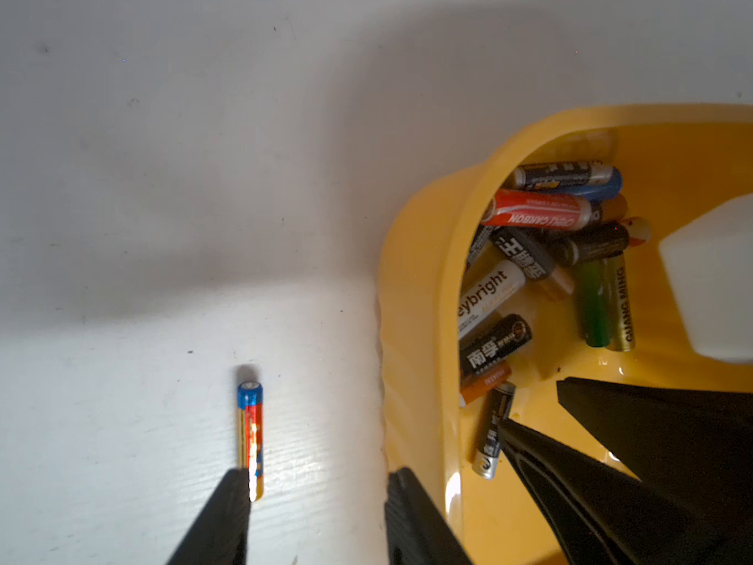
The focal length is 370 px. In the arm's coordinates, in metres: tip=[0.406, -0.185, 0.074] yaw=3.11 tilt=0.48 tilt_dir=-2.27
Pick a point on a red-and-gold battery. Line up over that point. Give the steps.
Red-and-gold battery: pixel (251, 391)
Going straight down, the gripper lands at: (278, 393)
Gap right in the picture ≈ -0.011 m
Gap up in the picture ≈ 0.005 m
Picture right, in the arm's axes = (cos(yaw), sin(yaw)) = (cos(3.11), sin(3.11)) = (-1.000, 0.032)
Picture up, in the arm's axes = (-sin(yaw), cos(yaw)) = (-0.032, -1.000)
Move = gap right · picture right + gap up · picture up = -0.011 · (-1.000, 0.032) + 0.005 · (-0.032, -1.000) = (0.011, -0.005) m
Target = tip + move = (0.406, -0.185) + (0.011, -0.005) = (0.417, -0.190) m
Distance to move = √(0.011² + (-0.005)²) = 0.012 m
Lined up to begin with (within 0.02 m)? 0.012 < 0.02, so yes
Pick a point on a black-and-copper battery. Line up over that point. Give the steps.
Black-and-copper battery: pixel (500, 400)
Going straight down, the gripper lands at: (278, 393)
Gap right in the picture ≈ 0.103 m
Gap up in the picture ≈ -0.013 m
Picture right, in the arm's axes = (cos(yaw), sin(yaw)) = (cos(3.11), sin(3.11)) = (-1.000, 0.032)
Picture up, in the arm's axes = (-sin(yaw), cos(yaw)) = (-0.032, -1.000)
Move = gap right · picture right + gap up · picture up = 0.103 · (-1.000, 0.032) + (-0.013) · (-0.032, -1.000) = (-0.103, 0.016) m
Target = tip + move = (0.406, -0.185) + (-0.103, 0.016) = (0.303, -0.169) m
Distance to move = √((-0.103)² + 0.016²) = 0.104 m
Lined up to begin with (within 0.02 m)? 0.104 ≥ 0.02, so no
